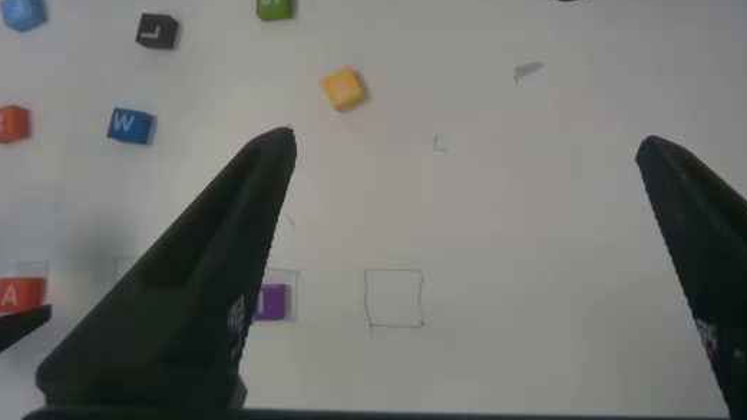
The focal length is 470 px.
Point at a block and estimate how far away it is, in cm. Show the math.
Position in the image: (5, 119)
Endpoints: (4, 106), (8, 143)
Size in the image = √((8 - 4)² + (143 - 106)²) = 37 px
Real size ≈ 3.6 cm
Distance = focal length · real size / size in the image = 470 · 3.6 / 37 = 45.7 cm
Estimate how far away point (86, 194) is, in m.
0.437
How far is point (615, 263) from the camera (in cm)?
38.9
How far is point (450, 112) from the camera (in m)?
0.421
